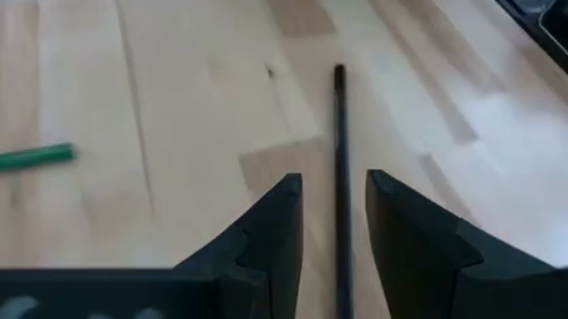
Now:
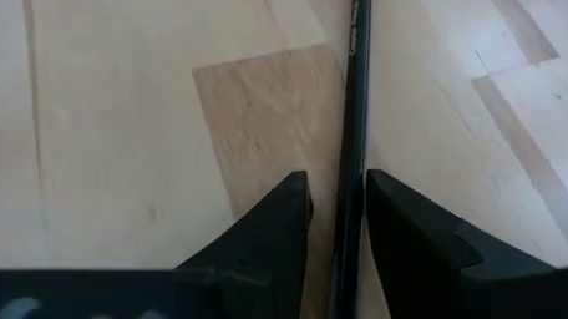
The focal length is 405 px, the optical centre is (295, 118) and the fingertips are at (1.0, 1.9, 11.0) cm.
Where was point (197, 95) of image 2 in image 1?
[241, 171]
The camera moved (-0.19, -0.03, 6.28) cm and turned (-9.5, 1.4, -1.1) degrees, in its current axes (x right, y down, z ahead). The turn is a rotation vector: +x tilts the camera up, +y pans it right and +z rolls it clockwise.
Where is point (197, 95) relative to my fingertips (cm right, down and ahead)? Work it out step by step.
Match in image 1: (241, 171)
Lens distortion: small
Corrected for the turn = (241, 171) rotated by (9.5, -1.4, 1.1) degrees = (231, 102)
Disparity in x = 231 − 197 = 34 px
Pixels from centre = 231 − 295 = -64 px
Depth = (focal length × move right − pixels from centre × move ahead) / disparity = (405 × (-0.19) − (-64) × 6.28) / 34 = (-76.95 − (-401.92)) / 34 = 324.97 / 34 = 9.6 cm
Right of the camera = (x − centre x) × depth / focal length = (197 − 295) × 9.6 / 405 = -2.3 cm
Down from the camera = (y − centre y) × depth / focal length = (95 − 118) × 9.6 / 405 = -0.5 cm
Offset = (right, down, depth) − fingertips = (-2.3, -0.5, 9.6) − (1.0, 1.9, 11.0) = (-3.3, -2.4, -1.4) cm
Between the fingers? no
